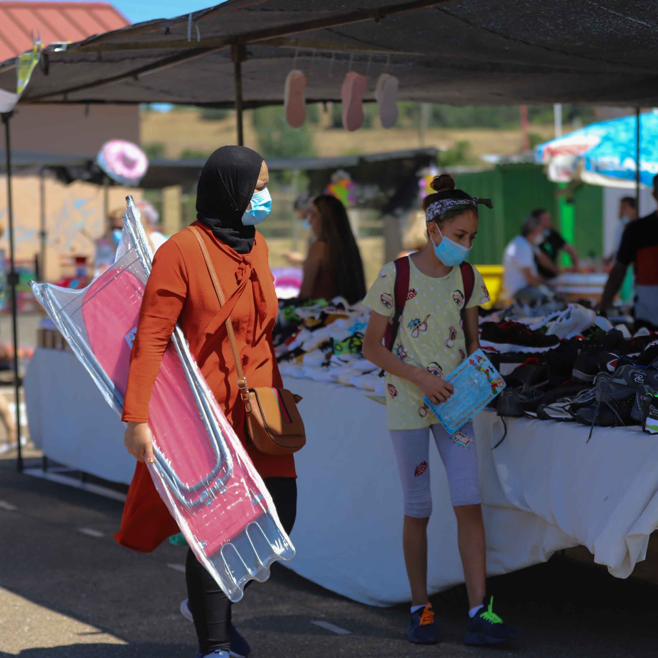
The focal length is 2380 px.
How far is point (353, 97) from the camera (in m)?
14.278
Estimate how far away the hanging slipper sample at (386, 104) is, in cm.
1410.0
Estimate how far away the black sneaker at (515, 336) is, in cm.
1118.7
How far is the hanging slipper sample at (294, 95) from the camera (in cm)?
1403.8
